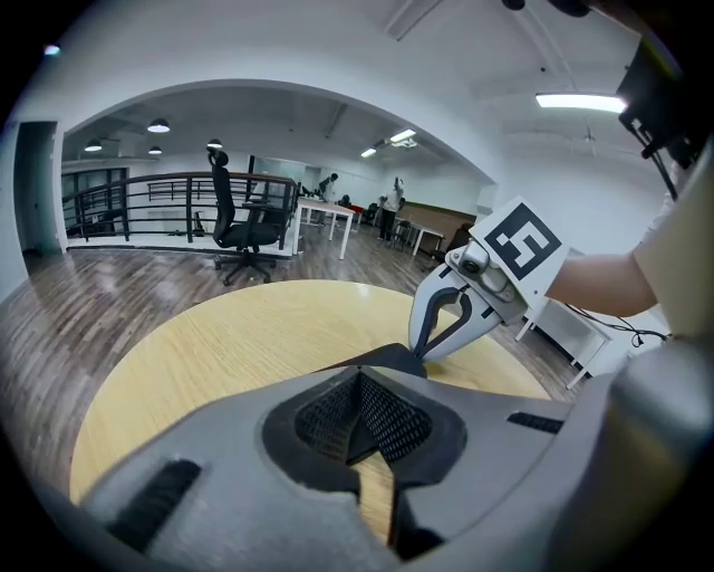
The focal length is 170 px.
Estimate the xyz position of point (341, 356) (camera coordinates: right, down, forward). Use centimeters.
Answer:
(-1.8, 8.5, 18.8)

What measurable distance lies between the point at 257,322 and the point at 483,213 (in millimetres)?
4123

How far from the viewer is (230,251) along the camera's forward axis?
176.9 cm

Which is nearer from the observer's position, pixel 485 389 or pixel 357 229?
pixel 485 389

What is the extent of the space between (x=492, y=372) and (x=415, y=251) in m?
4.252

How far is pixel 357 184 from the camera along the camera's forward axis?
552.3 centimetres

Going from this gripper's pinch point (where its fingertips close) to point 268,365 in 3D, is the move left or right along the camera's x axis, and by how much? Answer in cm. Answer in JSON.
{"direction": "left", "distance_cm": 10.0}

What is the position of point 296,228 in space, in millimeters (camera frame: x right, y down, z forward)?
(-824, -748, 2136)

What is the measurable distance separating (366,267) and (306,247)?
41.16 inches

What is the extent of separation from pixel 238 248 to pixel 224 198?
47.8 centimetres

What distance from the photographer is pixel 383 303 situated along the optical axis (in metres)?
0.315

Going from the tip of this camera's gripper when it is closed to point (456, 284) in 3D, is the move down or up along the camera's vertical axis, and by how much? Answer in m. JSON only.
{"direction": "up", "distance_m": 0.053}

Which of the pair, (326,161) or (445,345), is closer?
(445,345)

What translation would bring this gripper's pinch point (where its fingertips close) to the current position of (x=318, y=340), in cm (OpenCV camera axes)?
(-5.7, 1.7, 9.2)

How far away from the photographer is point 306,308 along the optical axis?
247mm

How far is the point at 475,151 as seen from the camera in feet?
6.567

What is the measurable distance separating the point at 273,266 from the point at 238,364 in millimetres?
1868

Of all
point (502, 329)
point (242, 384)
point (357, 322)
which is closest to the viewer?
point (242, 384)

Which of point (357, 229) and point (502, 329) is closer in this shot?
point (502, 329)

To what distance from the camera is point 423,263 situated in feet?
11.954

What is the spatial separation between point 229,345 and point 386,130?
560.6 centimetres

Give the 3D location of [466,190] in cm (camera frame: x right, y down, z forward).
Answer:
(256.3, -219.3, 324.9)

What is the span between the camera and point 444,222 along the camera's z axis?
3.900m

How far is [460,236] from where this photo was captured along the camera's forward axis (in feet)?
9.096

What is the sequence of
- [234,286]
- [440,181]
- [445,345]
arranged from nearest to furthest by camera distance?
[445,345] < [234,286] < [440,181]

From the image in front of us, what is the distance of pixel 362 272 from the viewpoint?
91.40 inches

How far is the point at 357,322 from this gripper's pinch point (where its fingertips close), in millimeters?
141
